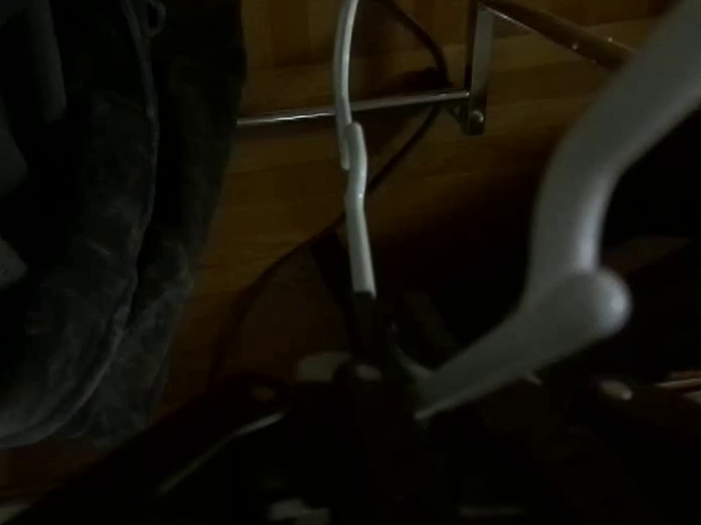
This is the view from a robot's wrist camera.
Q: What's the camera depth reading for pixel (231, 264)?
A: 1.201 m
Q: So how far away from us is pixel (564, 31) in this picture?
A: 0.808 m
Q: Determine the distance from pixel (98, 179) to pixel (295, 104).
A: 0.565 m
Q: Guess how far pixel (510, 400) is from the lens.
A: 0.125 m
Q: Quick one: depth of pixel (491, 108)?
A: 1.156 m
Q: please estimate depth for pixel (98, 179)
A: 0.558 m
